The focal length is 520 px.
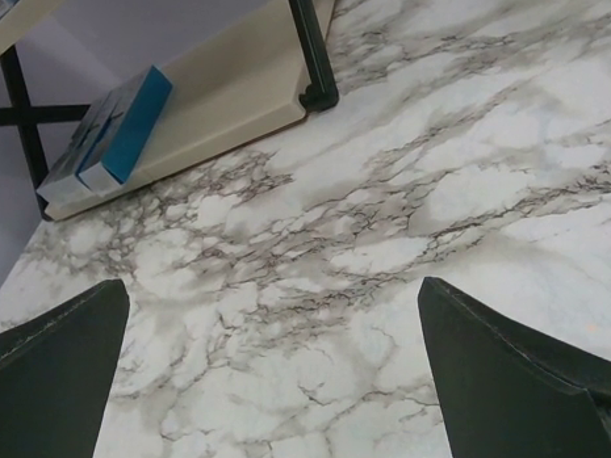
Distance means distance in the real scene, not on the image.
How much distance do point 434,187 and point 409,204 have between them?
2.0 cm

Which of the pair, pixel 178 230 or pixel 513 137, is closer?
pixel 513 137

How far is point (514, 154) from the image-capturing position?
0.33m

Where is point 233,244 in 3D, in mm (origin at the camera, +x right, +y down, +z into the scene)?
(-65, 14, 459)

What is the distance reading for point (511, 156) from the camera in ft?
1.08

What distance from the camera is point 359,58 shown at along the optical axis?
0.51 meters

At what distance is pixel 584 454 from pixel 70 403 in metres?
0.10

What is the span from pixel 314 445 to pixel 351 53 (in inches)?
15.03

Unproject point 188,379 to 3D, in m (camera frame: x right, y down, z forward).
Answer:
(-0.090, 0.116, 0.394)

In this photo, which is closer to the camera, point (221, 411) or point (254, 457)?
point (254, 457)

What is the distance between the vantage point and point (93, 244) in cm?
64.0

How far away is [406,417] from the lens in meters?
0.27

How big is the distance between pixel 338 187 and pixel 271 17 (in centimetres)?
32.7

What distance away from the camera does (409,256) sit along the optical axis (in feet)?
1.10

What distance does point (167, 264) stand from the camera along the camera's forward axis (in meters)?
0.51

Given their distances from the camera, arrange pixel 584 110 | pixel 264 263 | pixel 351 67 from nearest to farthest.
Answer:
1. pixel 584 110
2. pixel 264 263
3. pixel 351 67

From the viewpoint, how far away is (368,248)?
0.36m

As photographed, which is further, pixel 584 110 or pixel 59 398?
pixel 584 110

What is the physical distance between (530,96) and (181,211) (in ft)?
1.17

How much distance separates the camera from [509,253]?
29.2cm

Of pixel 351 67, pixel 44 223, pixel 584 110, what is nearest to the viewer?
pixel 584 110

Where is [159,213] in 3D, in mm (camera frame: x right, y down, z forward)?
(-165, -18, 579)
